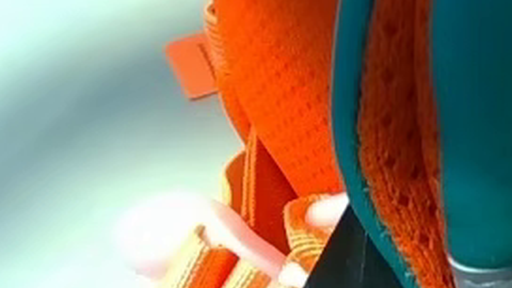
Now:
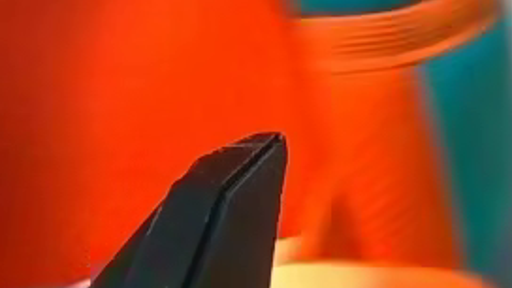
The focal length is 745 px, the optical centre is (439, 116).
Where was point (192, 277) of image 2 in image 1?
on the gripper
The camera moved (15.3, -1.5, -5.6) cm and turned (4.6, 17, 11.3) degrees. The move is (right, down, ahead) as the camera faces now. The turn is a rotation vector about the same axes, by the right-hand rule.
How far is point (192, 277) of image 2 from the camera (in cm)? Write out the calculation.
In image 1: it moves with the camera, so can't triangulate
Depth ≈ 9.2 cm
